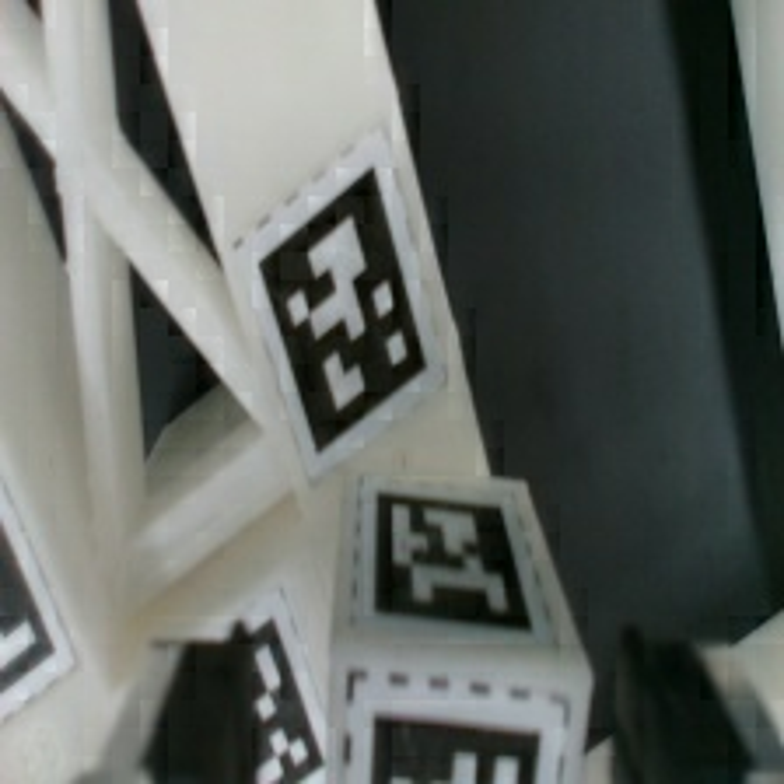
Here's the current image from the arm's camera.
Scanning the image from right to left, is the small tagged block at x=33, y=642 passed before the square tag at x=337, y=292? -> no
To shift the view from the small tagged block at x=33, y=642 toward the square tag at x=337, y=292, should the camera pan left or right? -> right
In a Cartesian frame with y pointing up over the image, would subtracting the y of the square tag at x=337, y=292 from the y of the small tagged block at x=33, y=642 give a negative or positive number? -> negative
